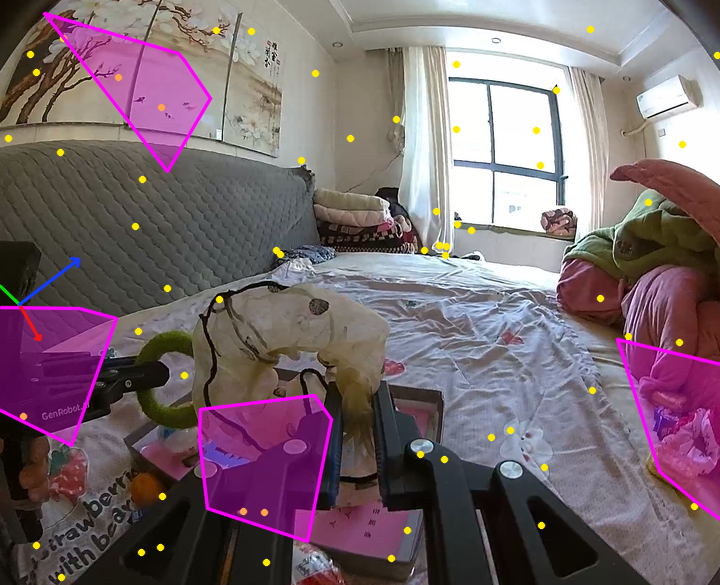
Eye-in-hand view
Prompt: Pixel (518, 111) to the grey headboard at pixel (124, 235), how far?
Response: ~3954 millimetres

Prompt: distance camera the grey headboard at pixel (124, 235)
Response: ~657 millimetres

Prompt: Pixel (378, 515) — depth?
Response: ~184 millimetres

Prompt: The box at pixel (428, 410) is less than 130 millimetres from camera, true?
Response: no

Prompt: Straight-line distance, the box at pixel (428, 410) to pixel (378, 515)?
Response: ~159 millimetres

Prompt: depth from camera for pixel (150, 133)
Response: ~860 millimetres

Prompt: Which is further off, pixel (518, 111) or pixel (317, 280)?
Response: pixel (518, 111)

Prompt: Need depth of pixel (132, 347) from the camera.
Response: ~463 millimetres

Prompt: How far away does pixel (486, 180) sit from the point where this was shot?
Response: ~3063 millimetres

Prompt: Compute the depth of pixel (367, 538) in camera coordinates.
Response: ~160 millimetres

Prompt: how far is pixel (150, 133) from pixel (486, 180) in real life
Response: ~3298 millimetres

